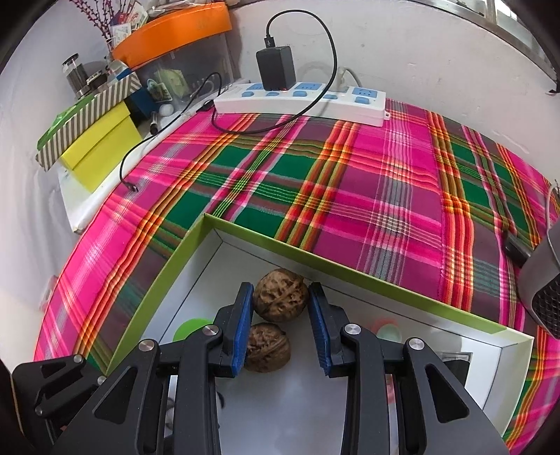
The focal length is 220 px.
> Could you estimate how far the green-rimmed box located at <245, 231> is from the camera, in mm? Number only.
121
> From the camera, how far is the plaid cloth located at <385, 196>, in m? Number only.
0.162
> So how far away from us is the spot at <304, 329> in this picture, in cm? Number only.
11.8
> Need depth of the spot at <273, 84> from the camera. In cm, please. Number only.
24.9
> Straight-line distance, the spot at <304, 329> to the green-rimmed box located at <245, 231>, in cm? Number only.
6.7
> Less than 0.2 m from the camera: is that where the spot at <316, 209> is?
Yes.
